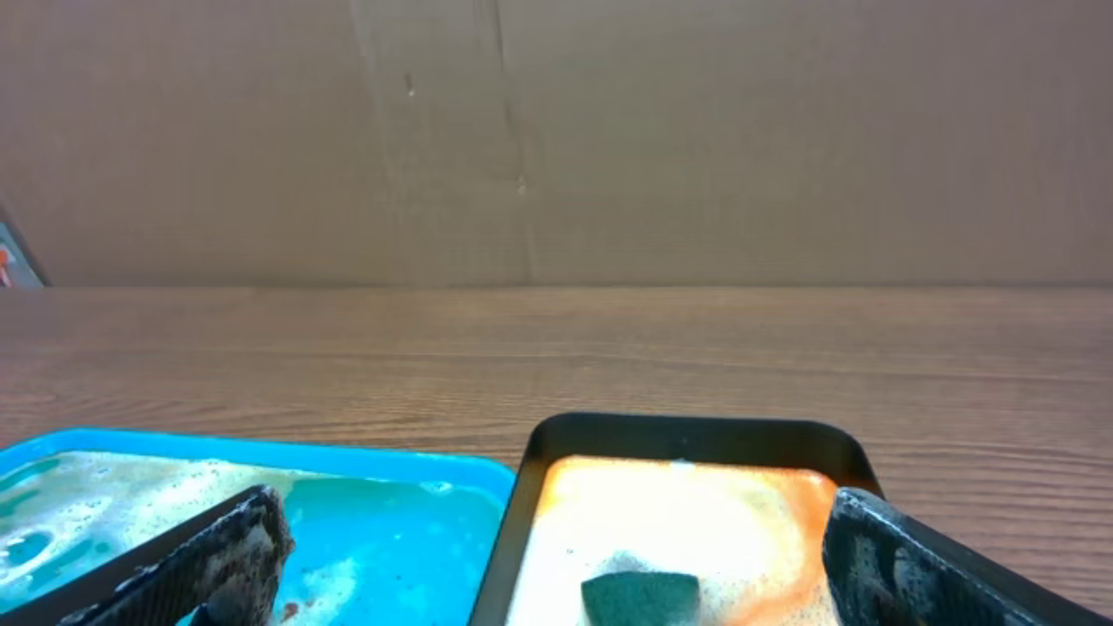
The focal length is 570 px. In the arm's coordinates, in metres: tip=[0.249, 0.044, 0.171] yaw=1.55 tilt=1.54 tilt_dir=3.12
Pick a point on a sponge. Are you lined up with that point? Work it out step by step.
Sponge: at (639, 597)
Going straight down, the gripper lands: below the picture
Offset right in the picture ≈ 0.026 m
Offset up in the picture ≈ 0.097 m
Picture right, in the arm's axes = (cos(yaw), sin(yaw)) = (cos(1.55), sin(1.55)) = (0.021, 1.000)
Picture up, in the arm's axes = (-sin(yaw), cos(yaw)) = (-1.000, 0.021)
Move = offset right × picture right + offset up × picture up = 0.026 × (0.021, 1.000) + 0.097 × (-1.000, 0.021) = (-0.096, 0.028) m
Goal = tip + move = (0.249, 0.044) + (-0.096, 0.028) = (0.153, 0.072) m
Length of the move = √((-0.096)² + 0.028²) = 0.100 m
Lined up (within 0.02 m)? 0.100 ≥ 0.02, so no
